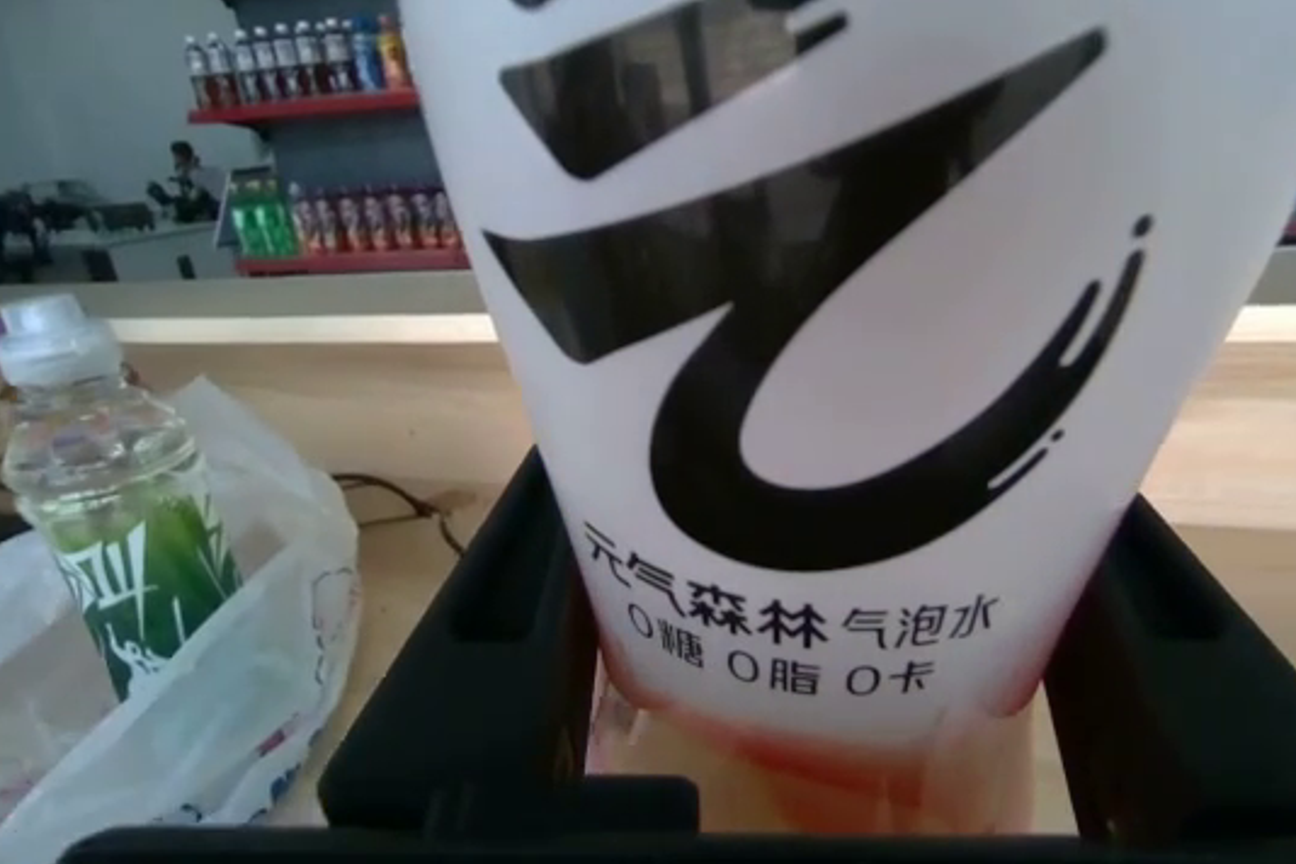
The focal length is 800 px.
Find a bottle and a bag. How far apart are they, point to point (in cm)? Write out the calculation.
Bottle: pixel (105, 467), depth ≈ 33.0 cm
Bag: pixel (180, 758), depth ≈ 34.0 cm
Gap across the image ≈ 12.8 cm
Depth gap = 34.0 - 33.0 = 1.0 cm
Total distance = sqrt(gap across the image^2 + depth gap^2) = sqrt(12.8^2 + 1.0^2) = 12.8 cm
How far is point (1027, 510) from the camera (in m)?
0.065
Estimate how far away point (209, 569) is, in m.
0.377
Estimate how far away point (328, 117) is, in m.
2.261
